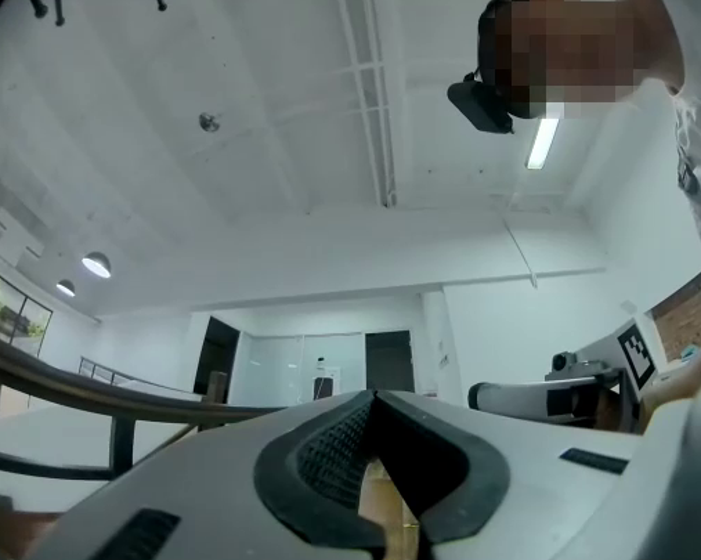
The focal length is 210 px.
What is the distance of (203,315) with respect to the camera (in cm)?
343.9

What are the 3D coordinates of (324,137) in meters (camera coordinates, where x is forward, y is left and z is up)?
(2.474, 0.372, 1.857)

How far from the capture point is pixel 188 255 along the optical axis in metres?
3.60

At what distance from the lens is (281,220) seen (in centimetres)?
346.2

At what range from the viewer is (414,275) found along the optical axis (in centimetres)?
245.7

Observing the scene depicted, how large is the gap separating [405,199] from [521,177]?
1.76 metres

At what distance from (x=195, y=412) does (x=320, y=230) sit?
2.83m

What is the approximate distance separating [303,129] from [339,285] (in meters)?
2.06

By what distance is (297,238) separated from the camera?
315.8cm

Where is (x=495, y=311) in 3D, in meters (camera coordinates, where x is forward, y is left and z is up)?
(2.084, -1.686, -0.358)

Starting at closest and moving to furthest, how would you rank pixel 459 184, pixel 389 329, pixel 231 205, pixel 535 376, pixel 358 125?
1. pixel 535 376
2. pixel 358 125
3. pixel 459 184
4. pixel 231 205
5. pixel 389 329

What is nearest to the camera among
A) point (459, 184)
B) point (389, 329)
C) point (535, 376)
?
point (535, 376)

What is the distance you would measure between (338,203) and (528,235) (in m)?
3.01

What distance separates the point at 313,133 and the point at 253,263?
200.8 centimetres

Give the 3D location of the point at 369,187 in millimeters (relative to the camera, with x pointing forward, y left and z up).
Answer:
(3080, -277, 1428)

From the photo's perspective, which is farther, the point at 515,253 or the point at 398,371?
the point at 398,371

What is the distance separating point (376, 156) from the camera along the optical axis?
2.57 meters

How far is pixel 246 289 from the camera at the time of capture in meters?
2.88

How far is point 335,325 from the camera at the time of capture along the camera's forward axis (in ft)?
15.19

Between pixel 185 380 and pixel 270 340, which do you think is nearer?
pixel 185 380

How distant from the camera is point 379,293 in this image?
2.58 m

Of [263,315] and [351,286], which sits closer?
[351,286]

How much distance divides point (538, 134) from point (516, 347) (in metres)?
2.32
